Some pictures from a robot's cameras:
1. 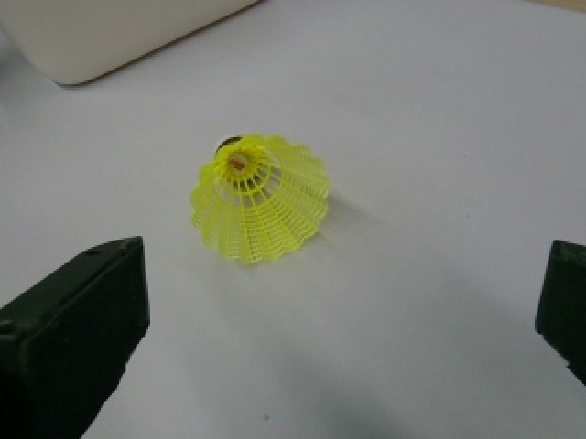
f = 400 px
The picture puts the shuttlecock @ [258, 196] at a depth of 22 cm.
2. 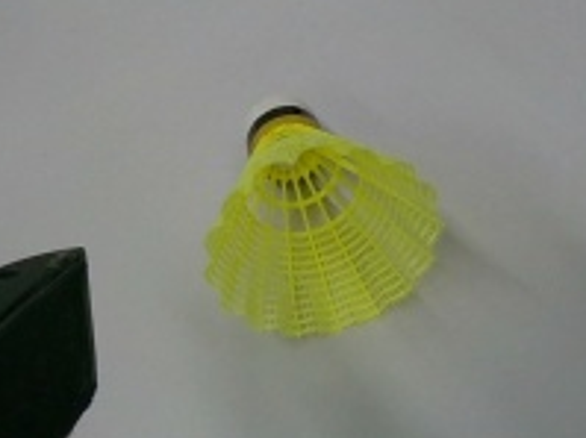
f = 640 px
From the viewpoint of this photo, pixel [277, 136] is 20 cm away.
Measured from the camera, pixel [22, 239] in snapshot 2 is 23 cm away.
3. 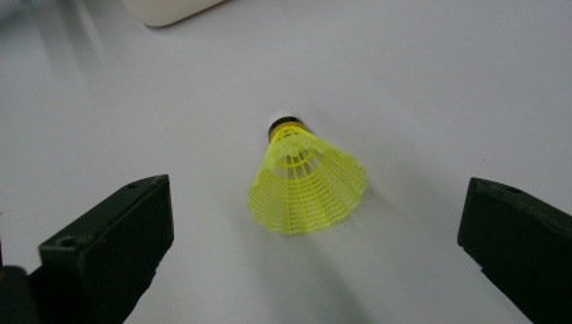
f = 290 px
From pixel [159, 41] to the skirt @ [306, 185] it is 23 cm.
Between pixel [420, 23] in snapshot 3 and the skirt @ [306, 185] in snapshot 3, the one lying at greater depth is pixel [420, 23] in snapshot 3.
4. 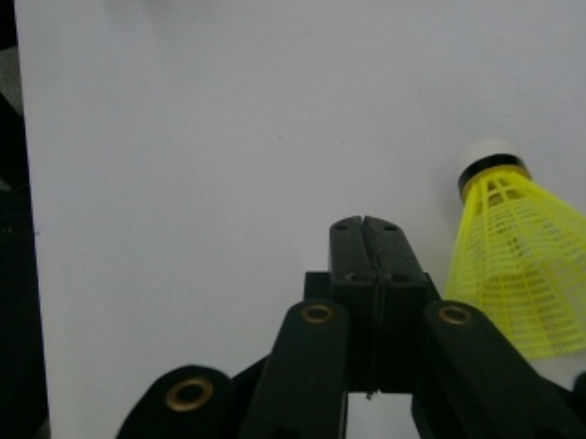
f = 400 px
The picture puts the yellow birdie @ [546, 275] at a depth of 14 cm.
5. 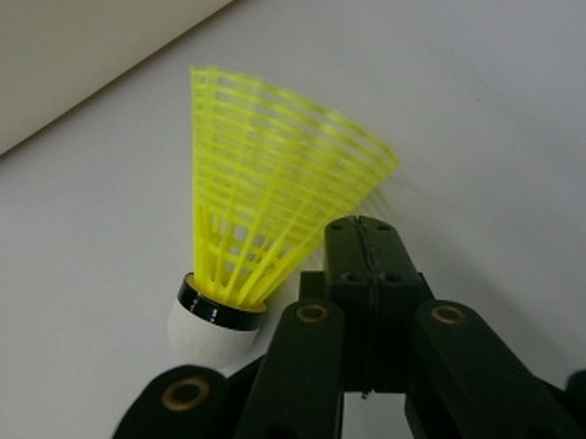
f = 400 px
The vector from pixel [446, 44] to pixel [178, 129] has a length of 12 cm.
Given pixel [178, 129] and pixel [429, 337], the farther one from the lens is pixel [178, 129].
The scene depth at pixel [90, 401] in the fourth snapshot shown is 17 cm.
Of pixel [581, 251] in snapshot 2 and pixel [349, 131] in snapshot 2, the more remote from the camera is pixel [349, 131] in snapshot 2.
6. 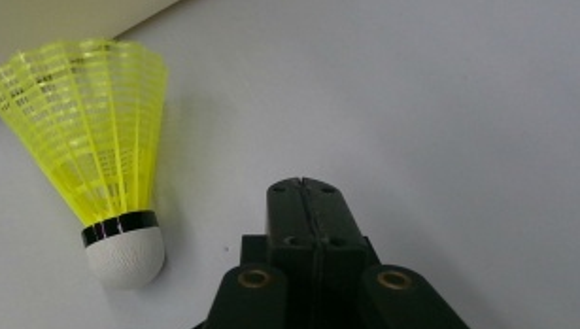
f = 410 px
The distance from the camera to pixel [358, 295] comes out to 7 cm.
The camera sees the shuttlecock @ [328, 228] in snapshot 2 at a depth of 21 cm.
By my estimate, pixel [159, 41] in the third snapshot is 30 cm from the camera.
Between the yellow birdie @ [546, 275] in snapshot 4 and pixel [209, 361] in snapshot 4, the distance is 13 cm.
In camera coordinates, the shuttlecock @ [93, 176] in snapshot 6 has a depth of 14 cm.
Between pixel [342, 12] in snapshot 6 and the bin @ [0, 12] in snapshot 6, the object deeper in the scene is pixel [342, 12] in snapshot 6.
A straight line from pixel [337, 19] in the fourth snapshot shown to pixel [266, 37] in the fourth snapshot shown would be 4 cm long.
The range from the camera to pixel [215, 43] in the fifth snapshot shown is 19 cm.
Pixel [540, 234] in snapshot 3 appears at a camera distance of 7 cm.
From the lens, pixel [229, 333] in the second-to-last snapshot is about 10 cm away.
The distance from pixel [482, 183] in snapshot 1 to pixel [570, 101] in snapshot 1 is 9 cm.
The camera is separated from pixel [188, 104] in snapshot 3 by 25 cm.
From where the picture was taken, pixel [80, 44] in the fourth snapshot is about 27 cm away.
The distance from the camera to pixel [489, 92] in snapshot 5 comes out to 14 cm.
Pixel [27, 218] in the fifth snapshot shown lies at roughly 18 cm from the camera.
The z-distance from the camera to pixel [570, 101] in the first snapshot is 24 cm.
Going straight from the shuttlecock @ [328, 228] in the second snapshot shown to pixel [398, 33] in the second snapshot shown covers 10 cm.
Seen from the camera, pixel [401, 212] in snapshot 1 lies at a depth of 20 cm.
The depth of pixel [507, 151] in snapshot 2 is 22 cm.
